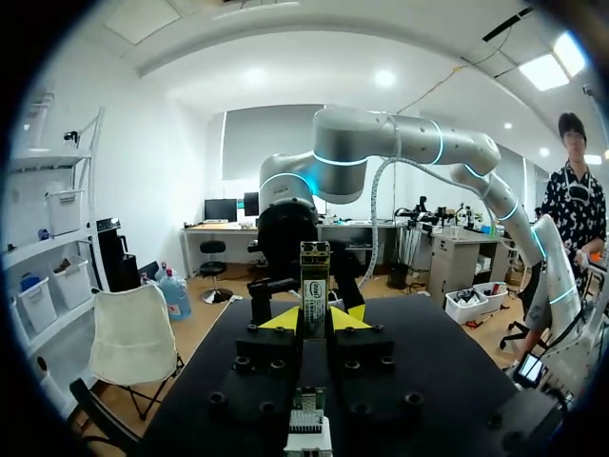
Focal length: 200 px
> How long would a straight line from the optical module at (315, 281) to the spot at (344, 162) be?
0.247 meters
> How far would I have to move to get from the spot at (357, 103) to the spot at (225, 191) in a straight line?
2.490 meters
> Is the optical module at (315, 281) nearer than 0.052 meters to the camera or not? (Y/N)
N
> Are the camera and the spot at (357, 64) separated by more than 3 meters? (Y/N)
N
